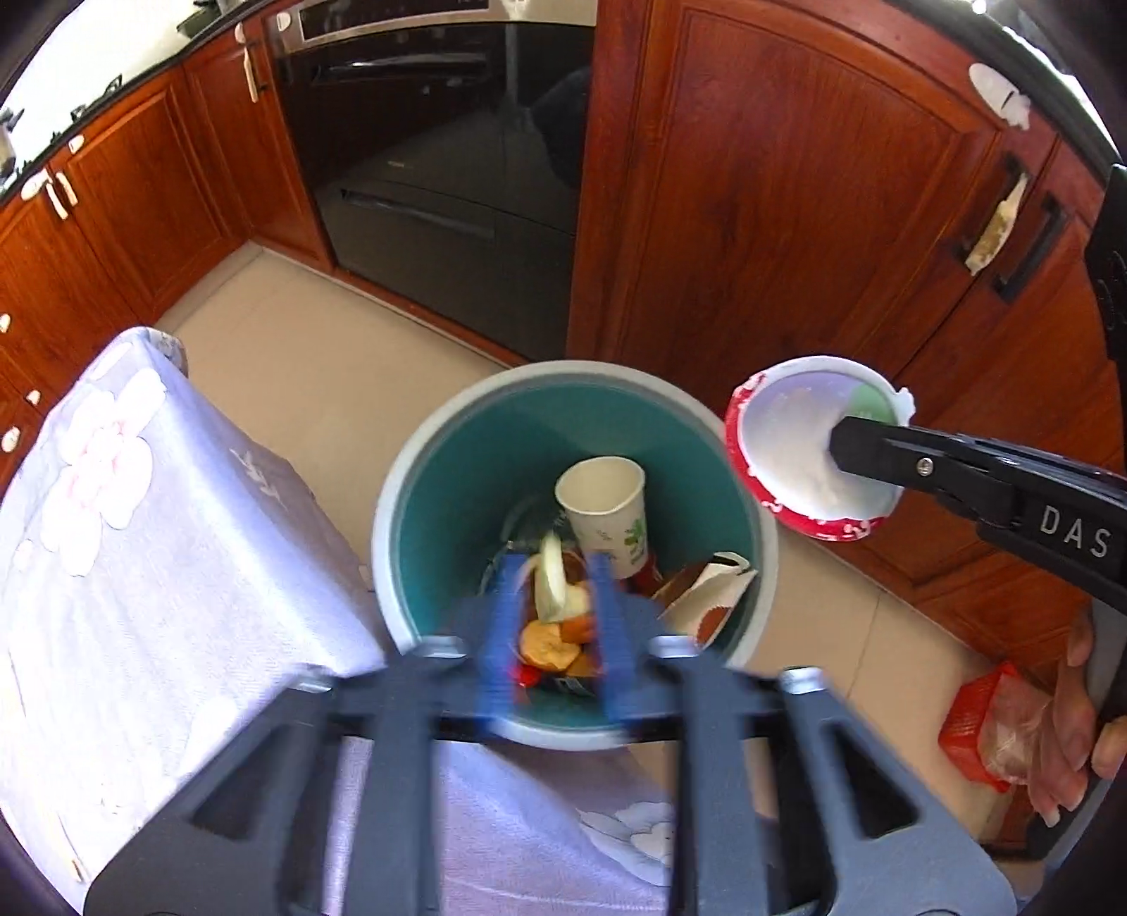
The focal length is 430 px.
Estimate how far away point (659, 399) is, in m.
0.281
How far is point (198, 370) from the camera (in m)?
0.815
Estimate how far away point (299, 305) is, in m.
0.907
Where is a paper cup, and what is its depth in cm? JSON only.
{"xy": [596, 491], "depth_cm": 33.5}
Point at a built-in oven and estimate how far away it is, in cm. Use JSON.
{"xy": [436, 119], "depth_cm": 38.6}
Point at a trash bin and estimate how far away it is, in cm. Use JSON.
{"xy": [499, 447], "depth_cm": 31.3}
